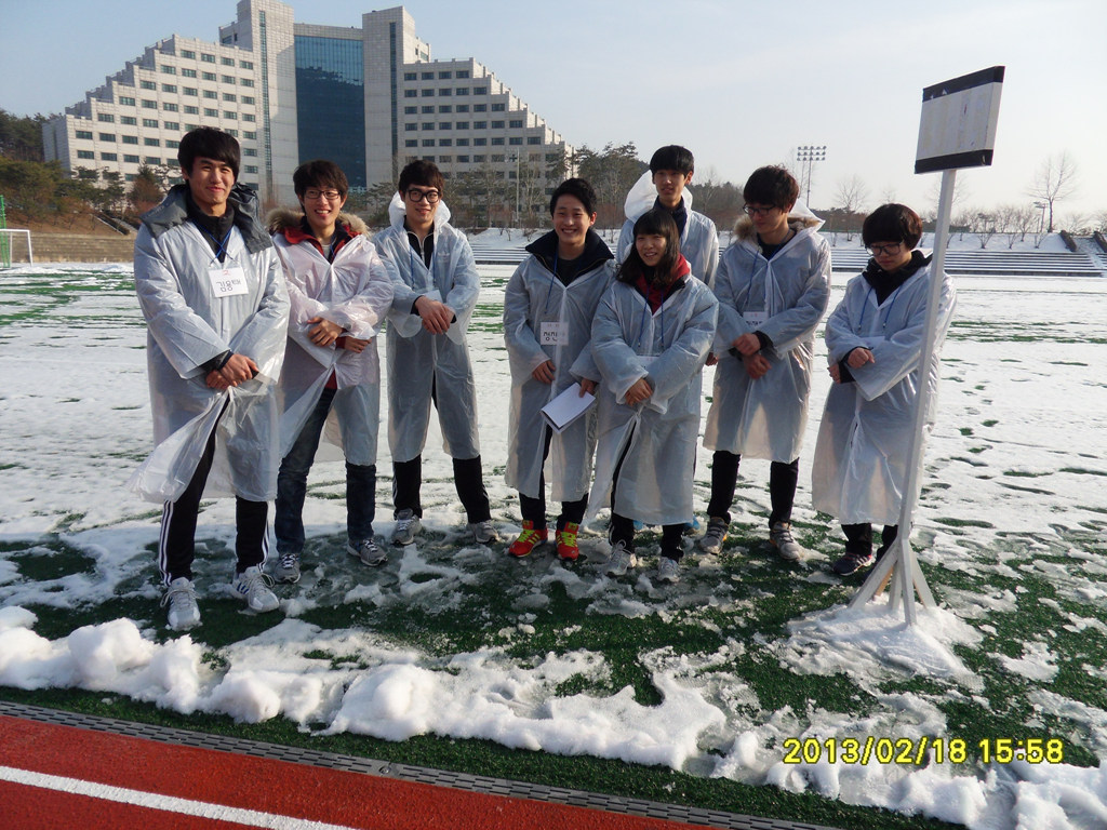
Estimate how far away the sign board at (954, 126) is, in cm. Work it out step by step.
Endpoints: (962, 75), (962, 169)
Physical size: about 32.6 cm
Apparent size = 169 - 75 = 94 px
Focal length: about 770 px
Distance from the camera = focal length * physical size / apparent size = 770 * 32.6 / 94 = 267.0 cm
